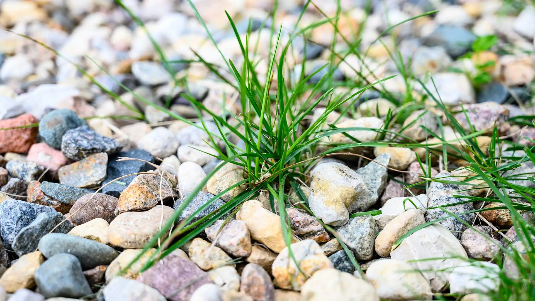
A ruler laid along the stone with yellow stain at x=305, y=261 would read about 1 inch.
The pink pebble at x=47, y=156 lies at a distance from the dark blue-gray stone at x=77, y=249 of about 4 inches.
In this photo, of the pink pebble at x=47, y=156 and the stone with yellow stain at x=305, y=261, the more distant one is the pink pebble.
